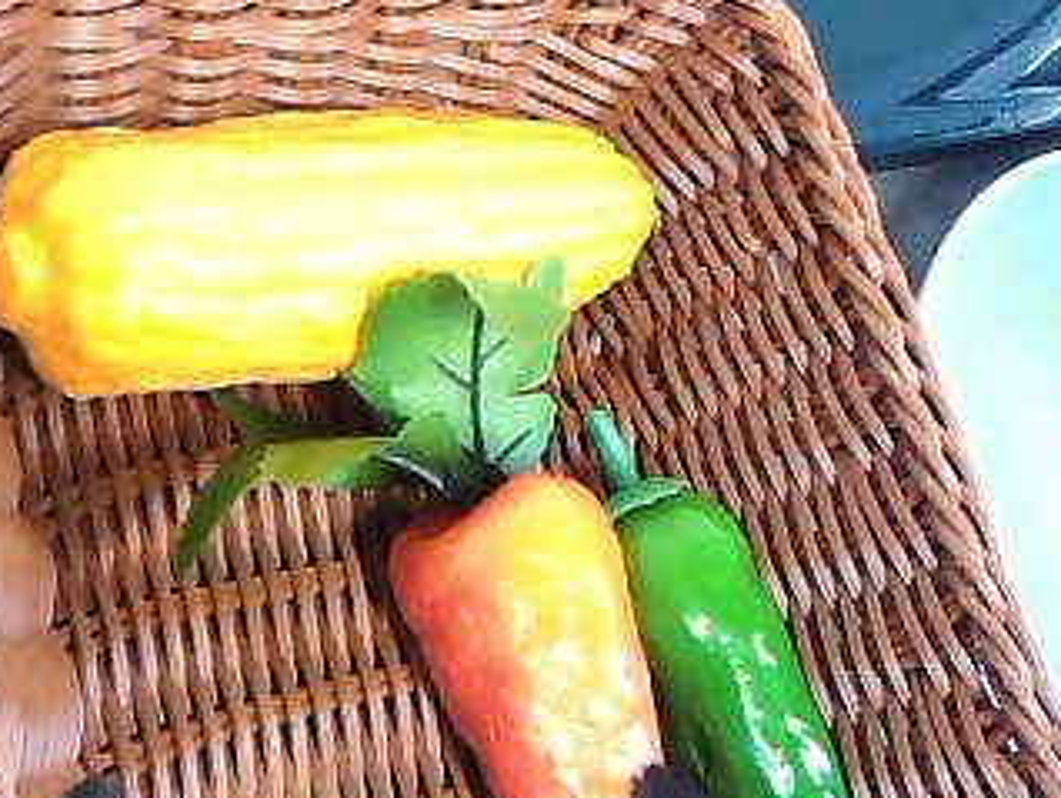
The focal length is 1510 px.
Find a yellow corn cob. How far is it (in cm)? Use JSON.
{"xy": [208, 255], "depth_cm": 23.8}
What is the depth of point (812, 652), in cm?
29.6
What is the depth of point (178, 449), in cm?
27.6
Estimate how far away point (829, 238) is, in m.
0.293
